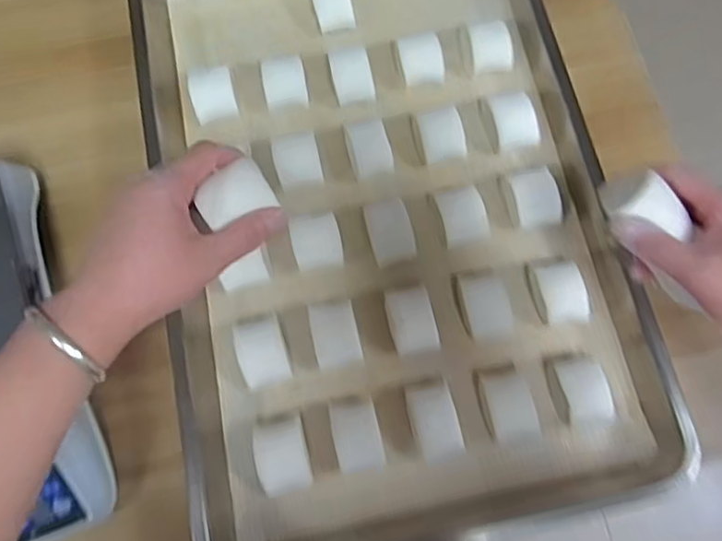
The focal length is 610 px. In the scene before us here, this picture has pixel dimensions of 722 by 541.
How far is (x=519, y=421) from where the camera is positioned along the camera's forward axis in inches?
19.91

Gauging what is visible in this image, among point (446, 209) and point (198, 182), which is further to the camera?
point (446, 209)

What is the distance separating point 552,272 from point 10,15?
2.110 feet

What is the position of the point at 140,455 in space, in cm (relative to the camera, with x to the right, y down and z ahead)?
(-19.4, 16.2, 55.3)

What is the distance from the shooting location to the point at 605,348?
1.765 ft

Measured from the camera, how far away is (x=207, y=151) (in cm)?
37.2

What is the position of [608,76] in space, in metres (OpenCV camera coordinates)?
(0.264, -0.208, 0.637)

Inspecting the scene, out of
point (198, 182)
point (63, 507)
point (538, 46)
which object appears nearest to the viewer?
point (198, 182)

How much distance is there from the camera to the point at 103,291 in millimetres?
329

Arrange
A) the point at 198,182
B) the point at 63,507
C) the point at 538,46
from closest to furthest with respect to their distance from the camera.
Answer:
1. the point at 198,182
2. the point at 63,507
3. the point at 538,46

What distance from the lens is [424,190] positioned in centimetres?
57.8

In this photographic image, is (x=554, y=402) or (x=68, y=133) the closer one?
(x=554, y=402)

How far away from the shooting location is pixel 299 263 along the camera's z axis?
1.791 ft

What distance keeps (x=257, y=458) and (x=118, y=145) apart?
0.35 meters

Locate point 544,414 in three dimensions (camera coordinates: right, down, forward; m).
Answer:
(0.160, 0.124, 0.534)

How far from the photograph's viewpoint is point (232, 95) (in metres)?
0.58

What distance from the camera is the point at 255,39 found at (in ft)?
2.04

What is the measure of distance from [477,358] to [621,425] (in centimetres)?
13.3

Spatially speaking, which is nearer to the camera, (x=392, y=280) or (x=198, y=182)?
(x=198, y=182)

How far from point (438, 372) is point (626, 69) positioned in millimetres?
380

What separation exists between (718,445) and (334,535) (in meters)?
0.35

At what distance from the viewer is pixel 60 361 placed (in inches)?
12.47

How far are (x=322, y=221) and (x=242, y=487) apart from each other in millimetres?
235
